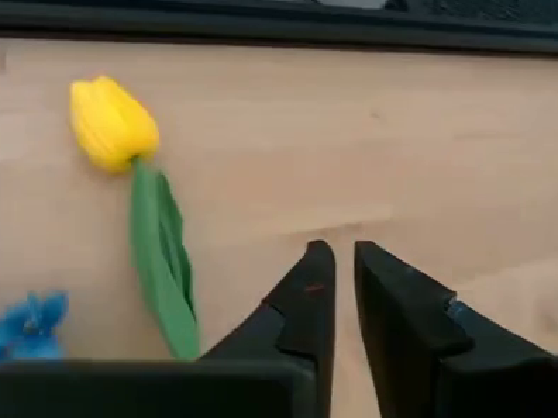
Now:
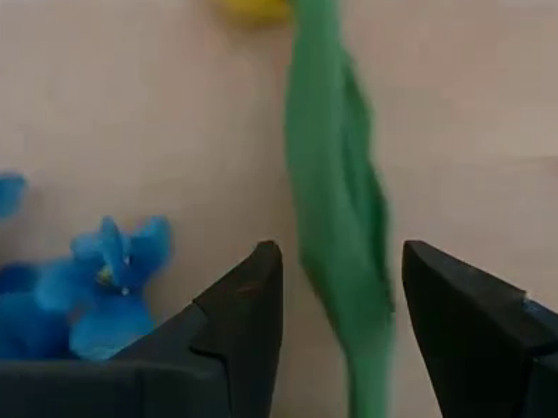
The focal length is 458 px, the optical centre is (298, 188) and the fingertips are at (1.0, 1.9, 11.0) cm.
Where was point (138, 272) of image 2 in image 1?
[48, 321]
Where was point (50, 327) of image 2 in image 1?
out of view
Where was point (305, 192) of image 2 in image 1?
[143, 267]
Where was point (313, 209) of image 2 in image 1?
[148, 278]
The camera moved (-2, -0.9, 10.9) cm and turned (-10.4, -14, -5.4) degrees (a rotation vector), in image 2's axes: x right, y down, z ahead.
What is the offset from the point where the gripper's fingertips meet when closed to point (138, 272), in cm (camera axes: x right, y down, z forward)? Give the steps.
In image 1: (48, 321)
Lens distortion: small
Without the rotation = (48, 321) rotated by (10.4, 14, 5.4) degrees = (177, 210)
Parallax in y = 210 - 272 = -62 px
Pixels from centre = 210 - 188 = 22 px
Depth = (focal length * move down - pixels from centre * move ahead) / parallax = (458 * (-0.9) - 22 * 10.9) / (-62) = (-412.2 - 239.8) / (-62) = -652 / (-62) = 10.5 cm
Right of the camera = (x - centre x) * depth / focal length = (138 - 298) * 10.5 / 458 = -3.7 cm
Down from the camera = (y - centre y) * depth / focal length = (272 - 188) * 10.5 / 458 = 1.9 cm
Offset = (right, down, depth) - fingertips = (-3.7, 1.9, 10.5) - (1.0, 1.9, 11.0) = (-4.7, 0.0, -0.5) cm
Would closing now pinch that exact spot? maybe
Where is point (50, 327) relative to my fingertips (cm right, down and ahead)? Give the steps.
In image 1: out of view, so can't triangulate
Estimated depth ~ 10.2 cm
Right of the camera = (x - centre x) * depth / focal length = (50 - 298) * 10.2 / 458 = -5.5 cm
Down from the camera = (y - centre y) * depth / focal length = (327 - 188) * 10.2 / 458 = 3.1 cm
Offset = (right, down, depth) - fingertips = (-5.5, 3.1, 10.2) - (1.0, 1.9, 11.0) = (-6.5, 1.2, -0.8) cm
Would closing now pinch that exact spot? no
